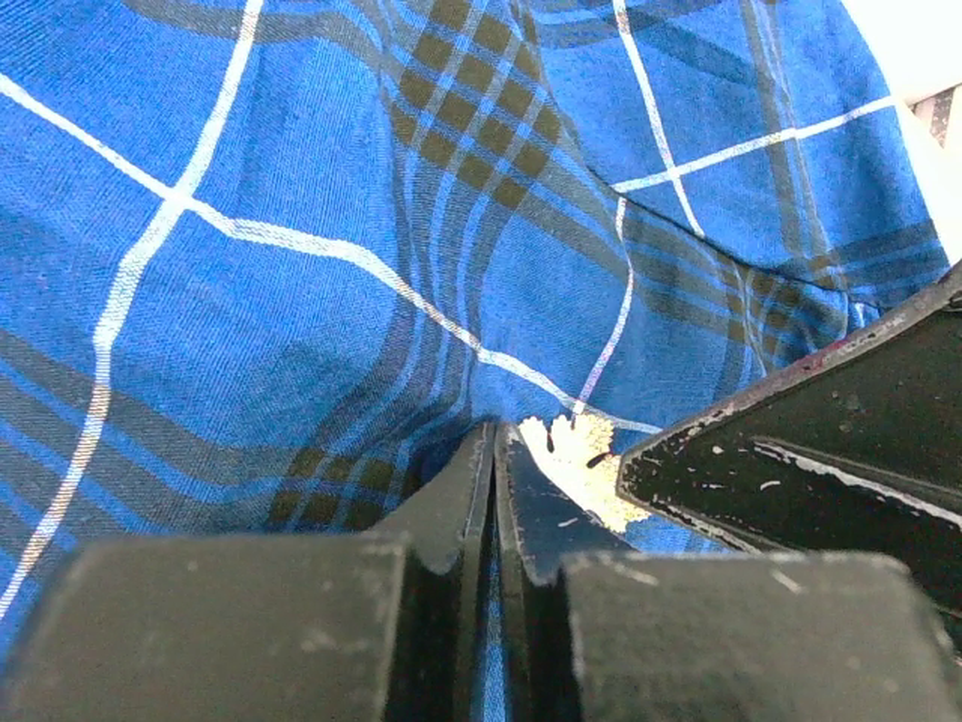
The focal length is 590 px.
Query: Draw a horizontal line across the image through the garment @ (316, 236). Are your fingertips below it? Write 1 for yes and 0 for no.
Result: 1.
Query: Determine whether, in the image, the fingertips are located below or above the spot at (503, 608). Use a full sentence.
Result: The fingertips appear above the spot at (503, 608) in the image.
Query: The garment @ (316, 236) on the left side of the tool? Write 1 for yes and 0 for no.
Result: 1
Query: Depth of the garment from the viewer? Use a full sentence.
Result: Along the camera's viewing axis, the garment is 0.100 meters out.
